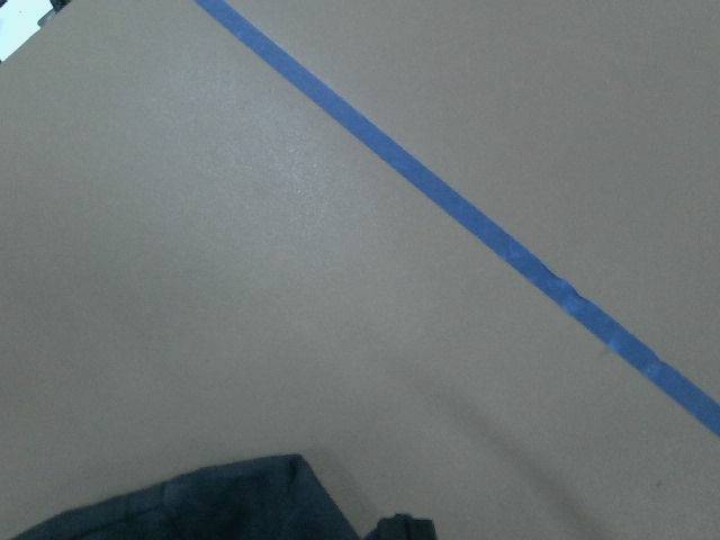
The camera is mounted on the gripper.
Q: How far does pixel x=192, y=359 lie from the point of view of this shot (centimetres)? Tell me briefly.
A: Pixel x=192, y=359 sits about 22.1 cm away.
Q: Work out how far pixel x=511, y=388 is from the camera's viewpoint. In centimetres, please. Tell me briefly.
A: Estimated at 20.8 cm.
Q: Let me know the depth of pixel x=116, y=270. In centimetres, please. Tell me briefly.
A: Pixel x=116, y=270 sits about 23.4 cm away.
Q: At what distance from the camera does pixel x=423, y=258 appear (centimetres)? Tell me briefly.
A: About 22.4 cm from the camera.
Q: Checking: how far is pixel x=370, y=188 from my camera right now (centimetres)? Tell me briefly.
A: Approximately 23.5 cm.
